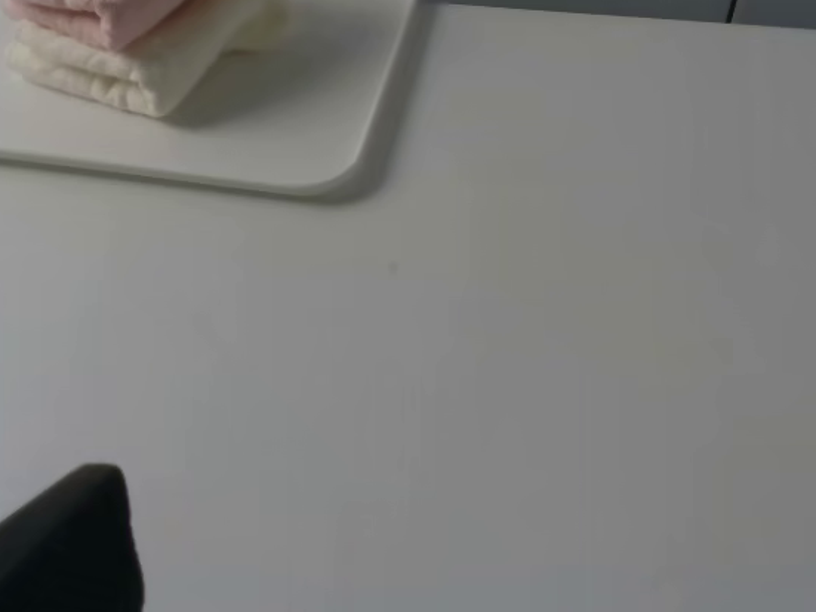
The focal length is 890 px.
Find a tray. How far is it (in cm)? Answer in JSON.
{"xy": [279, 122], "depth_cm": 57.2}
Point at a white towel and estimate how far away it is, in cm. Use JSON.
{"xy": [236, 15], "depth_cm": 58.3}
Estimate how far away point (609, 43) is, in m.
0.637
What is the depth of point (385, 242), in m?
0.504
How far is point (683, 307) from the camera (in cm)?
47.5
